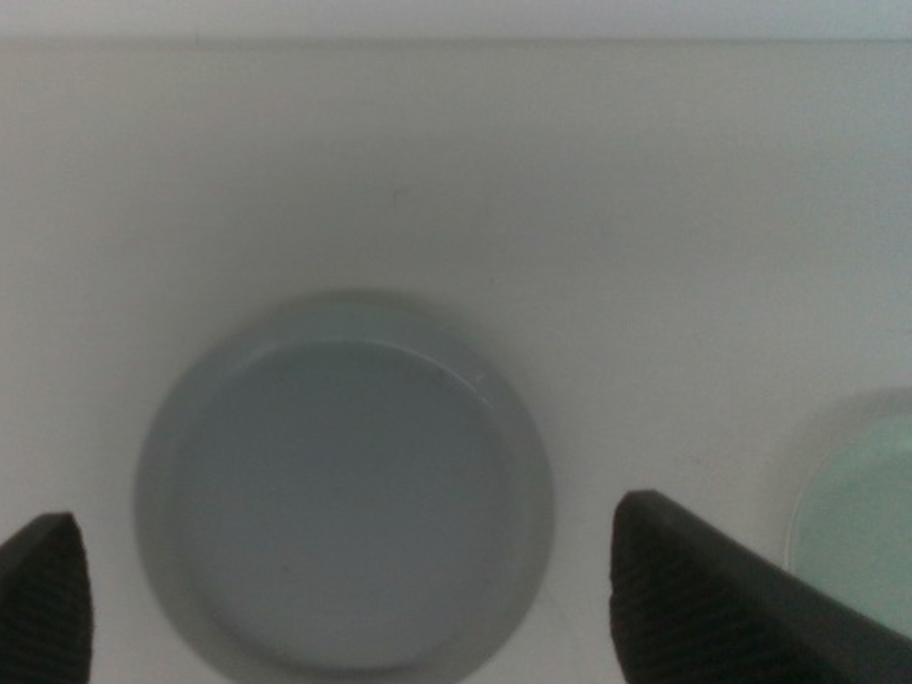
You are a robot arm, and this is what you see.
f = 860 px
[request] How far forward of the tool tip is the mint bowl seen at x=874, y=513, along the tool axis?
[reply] Along the tool axis, the mint bowl seen at x=874, y=513 sits beyond the tool tip by 23.4 centimetres.
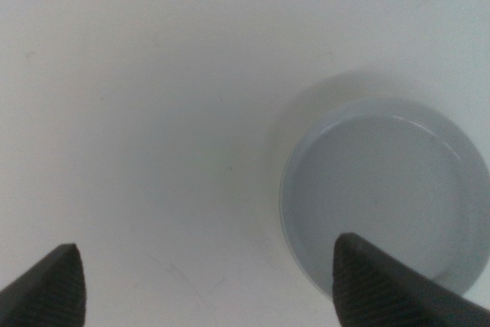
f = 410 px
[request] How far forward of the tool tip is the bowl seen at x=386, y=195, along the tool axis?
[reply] Along the tool axis, the bowl seen at x=386, y=195 sits beyond the tool tip by 22.4 centimetres.
